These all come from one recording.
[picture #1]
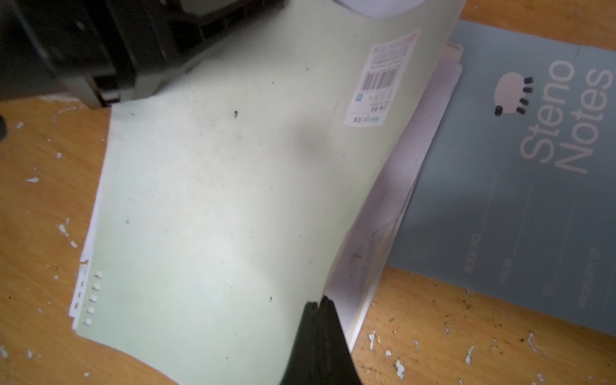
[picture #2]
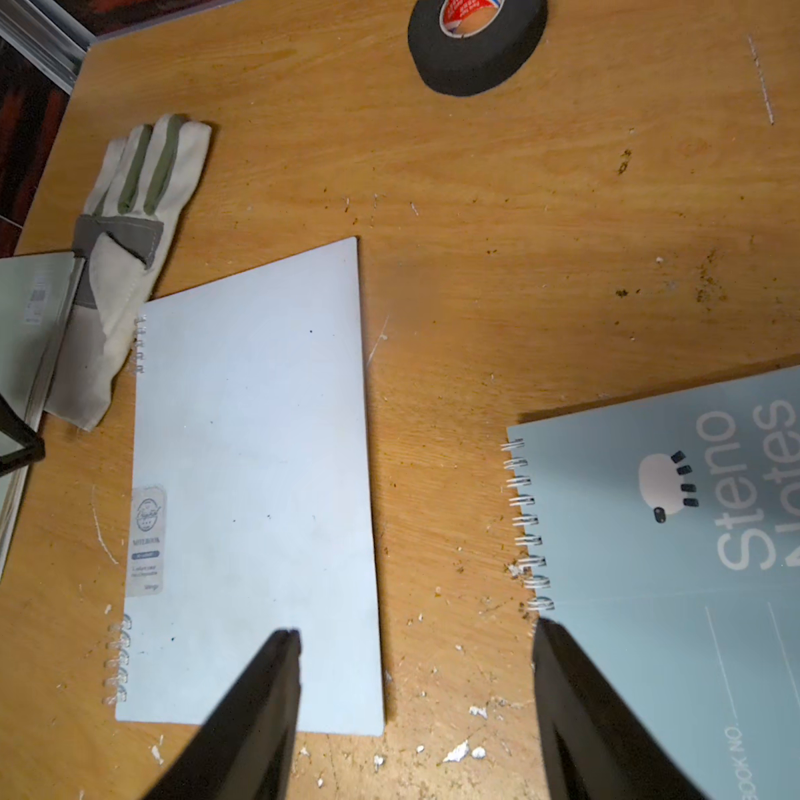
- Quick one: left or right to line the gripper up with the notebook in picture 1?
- right
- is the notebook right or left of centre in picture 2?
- right
